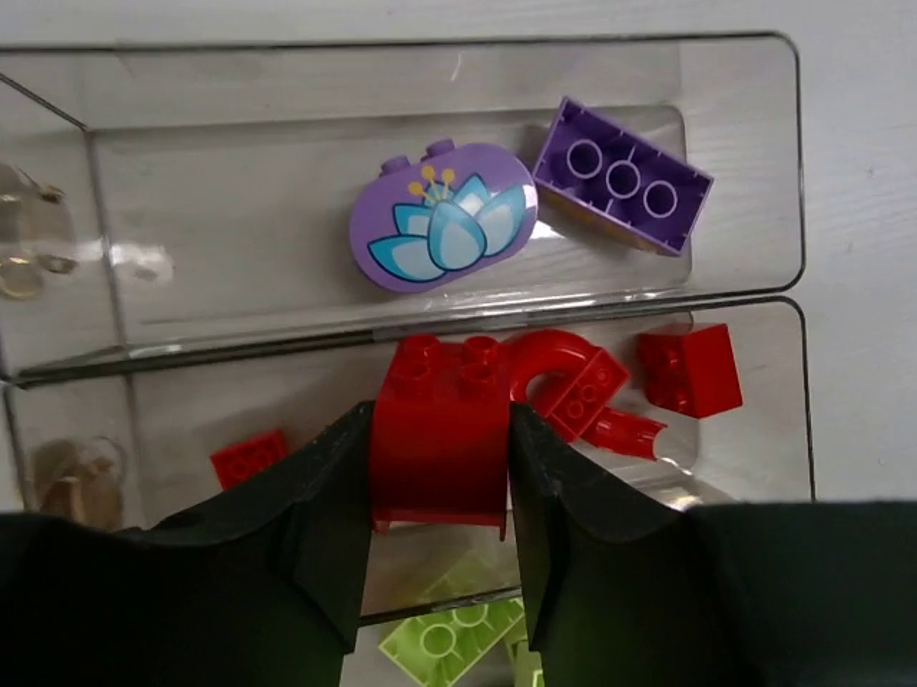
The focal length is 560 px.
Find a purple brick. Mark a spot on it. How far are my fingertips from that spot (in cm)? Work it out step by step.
Where the fingertips would meet: at (440, 412), depth ≈ 14.9 cm
Purple brick: at (599, 172), depth ≈ 20.3 cm
Ahead = object depth - fingertip depth = 20.3 - 14.9 = 5.4 cm
Right of the fingertips ≈ 5.6 cm
Down from the fingertips ≈ -8.1 cm
Straight-line distance = √(ahead² + right² + down²) = √(5.4² + 5.6² + (-8.1)²) = 11.2 cm
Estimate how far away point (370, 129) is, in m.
0.20
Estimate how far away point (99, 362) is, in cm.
19.4
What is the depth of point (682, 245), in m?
0.20
